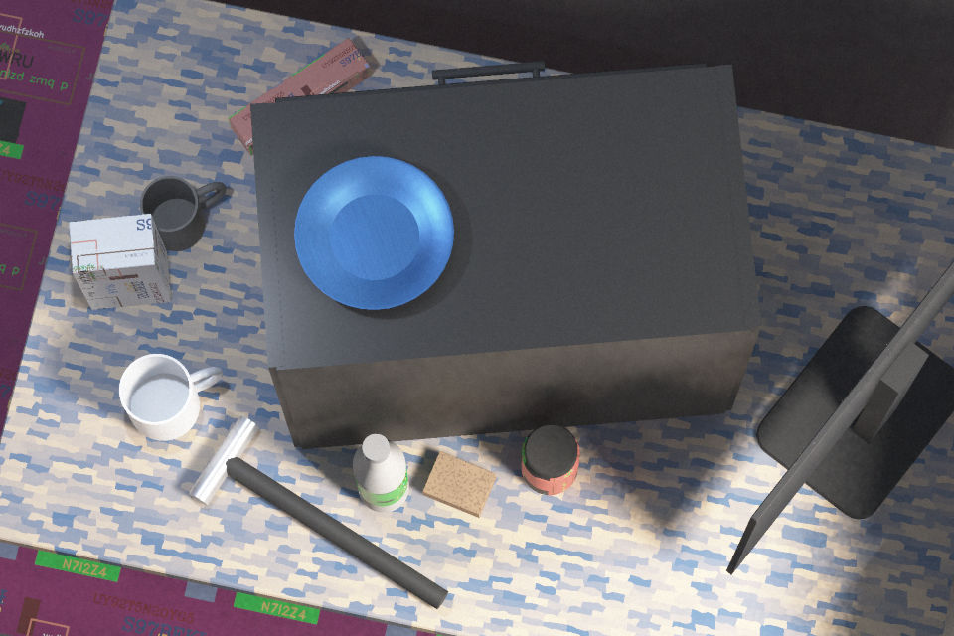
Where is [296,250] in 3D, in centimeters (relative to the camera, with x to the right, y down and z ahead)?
(-19.0, -7.1, 308.1)

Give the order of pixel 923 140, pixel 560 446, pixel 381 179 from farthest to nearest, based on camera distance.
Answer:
pixel 923 140, pixel 560 446, pixel 381 179

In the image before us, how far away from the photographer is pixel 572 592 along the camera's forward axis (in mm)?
3421

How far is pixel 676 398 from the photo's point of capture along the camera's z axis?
11.061 ft

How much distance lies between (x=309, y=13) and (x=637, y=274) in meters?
1.145

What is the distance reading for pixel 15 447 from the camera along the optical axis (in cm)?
346.8

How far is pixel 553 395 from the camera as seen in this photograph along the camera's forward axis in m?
3.297

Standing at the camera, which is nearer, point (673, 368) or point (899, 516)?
point (673, 368)

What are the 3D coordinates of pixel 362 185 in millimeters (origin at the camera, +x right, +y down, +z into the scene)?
(-122, -141, 3112)

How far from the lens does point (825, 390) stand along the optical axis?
3468 mm

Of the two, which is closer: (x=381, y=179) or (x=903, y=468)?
(x=381, y=179)

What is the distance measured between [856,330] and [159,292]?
829mm

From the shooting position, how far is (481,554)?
11.262 feet

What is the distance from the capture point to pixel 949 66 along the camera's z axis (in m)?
3.766

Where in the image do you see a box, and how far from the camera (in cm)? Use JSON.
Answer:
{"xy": [119, 261], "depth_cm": 334.9}

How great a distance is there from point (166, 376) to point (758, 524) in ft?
2.649

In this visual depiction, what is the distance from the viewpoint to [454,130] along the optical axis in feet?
10.286

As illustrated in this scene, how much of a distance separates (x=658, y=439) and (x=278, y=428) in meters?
0.450
